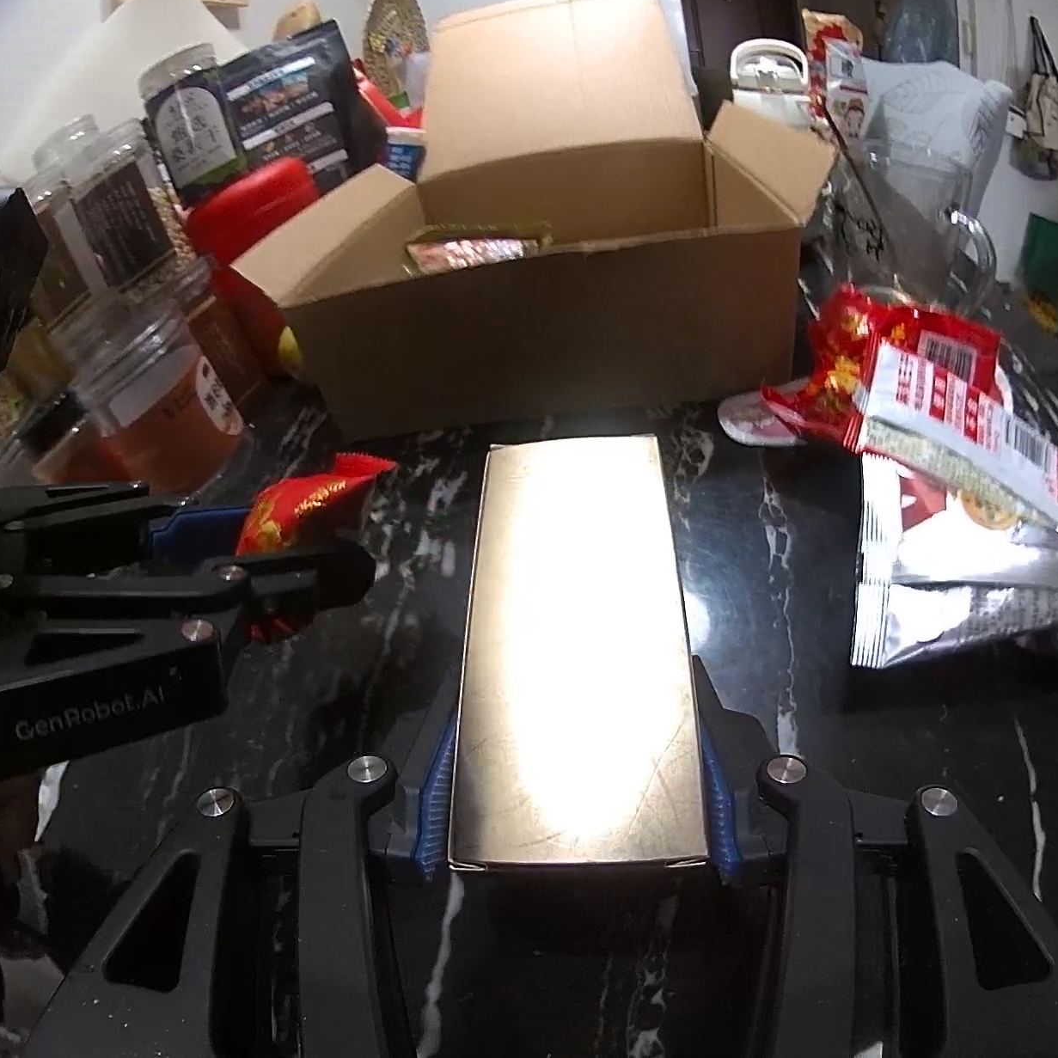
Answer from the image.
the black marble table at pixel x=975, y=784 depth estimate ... 0.113 meters
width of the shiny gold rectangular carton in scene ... 0.047 meters
